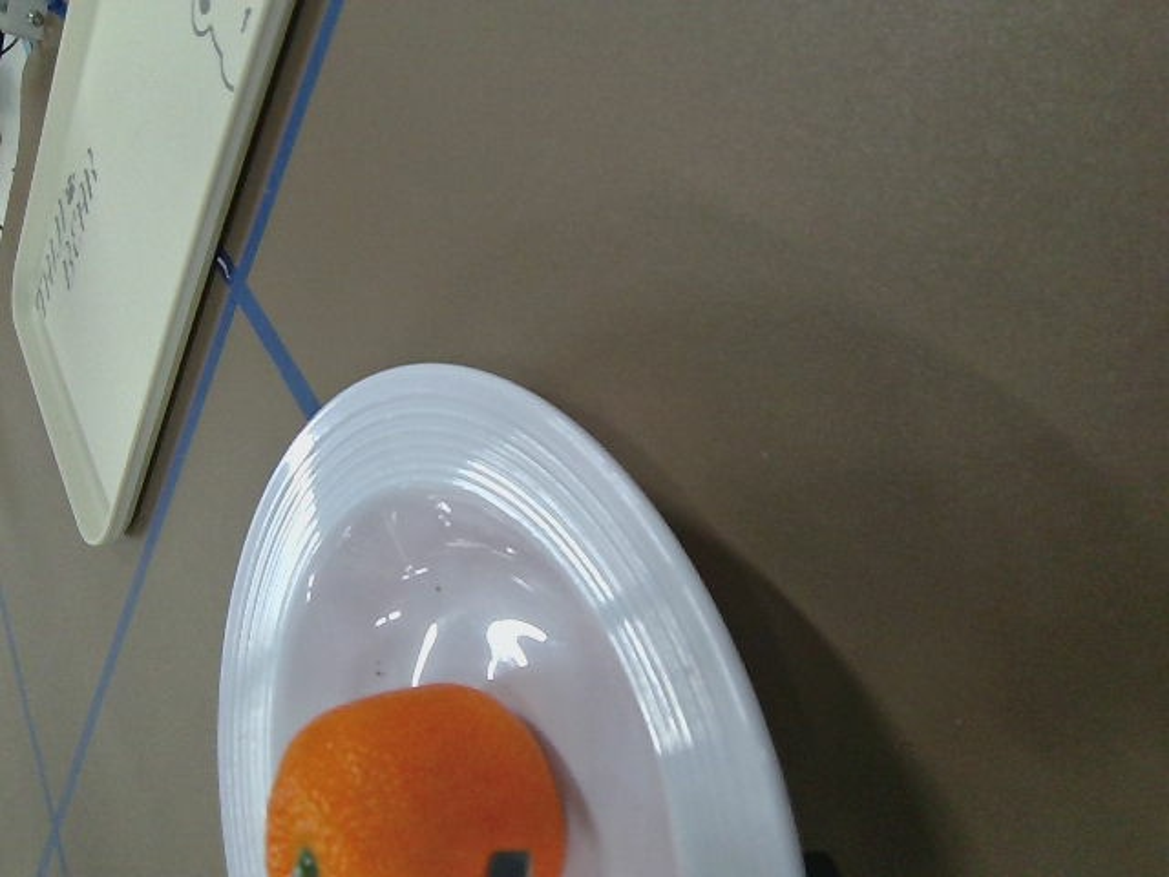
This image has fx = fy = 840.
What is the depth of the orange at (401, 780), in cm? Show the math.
Physical size ≈ 6.0 cm
Opposite edges: (276, 780), (552, 780)
Size in pixels = 552 - 276 = 276 px
Depth = focal length × physical size / size in pixels = 840 × 6.0 / 276 = 18.3 cm
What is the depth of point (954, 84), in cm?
15.2
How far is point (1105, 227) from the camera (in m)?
0.135
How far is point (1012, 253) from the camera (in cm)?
14.5
